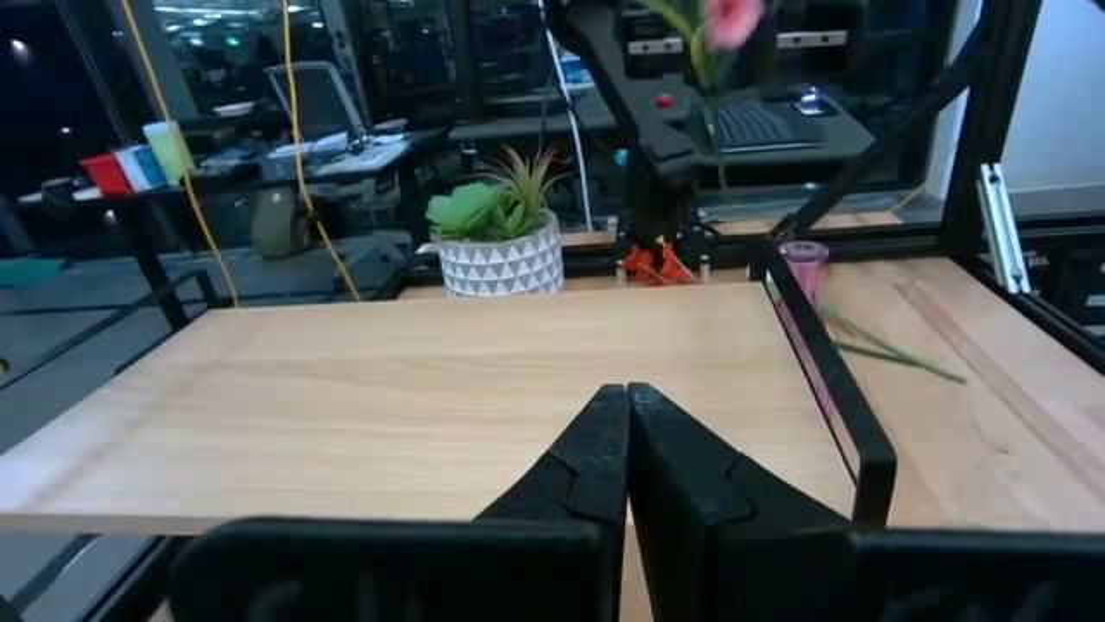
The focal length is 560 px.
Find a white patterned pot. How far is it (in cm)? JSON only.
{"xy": [492, 268], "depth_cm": 56.3}
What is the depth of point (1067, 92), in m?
2.250
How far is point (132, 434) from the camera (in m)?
0.289
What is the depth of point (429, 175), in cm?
226.2
